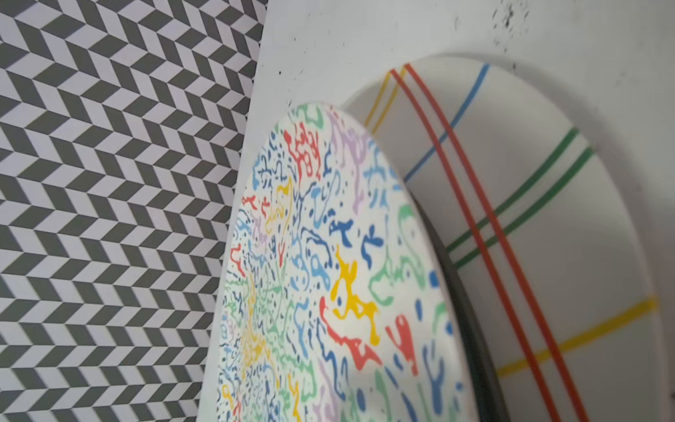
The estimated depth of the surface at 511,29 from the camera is 13.0 cm.
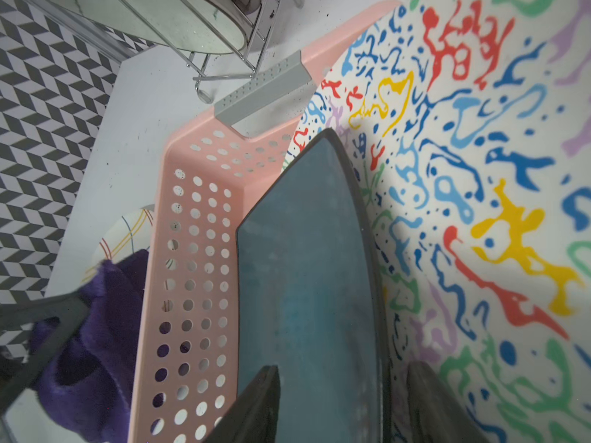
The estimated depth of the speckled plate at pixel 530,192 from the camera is 6.2 cm.
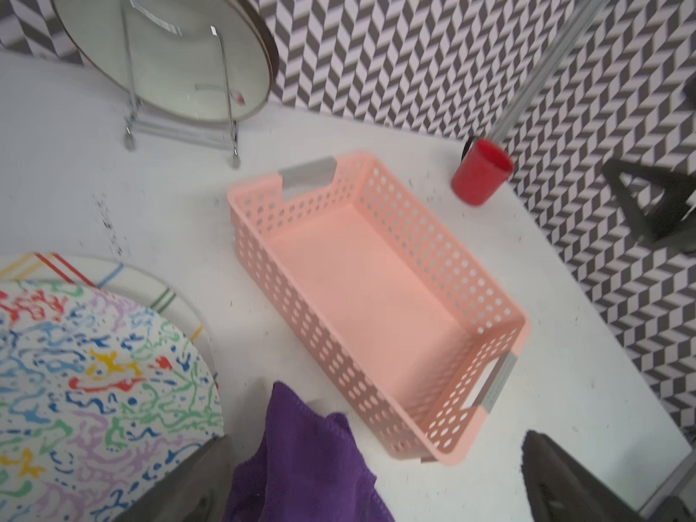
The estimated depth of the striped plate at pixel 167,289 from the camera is 28.4 cm.
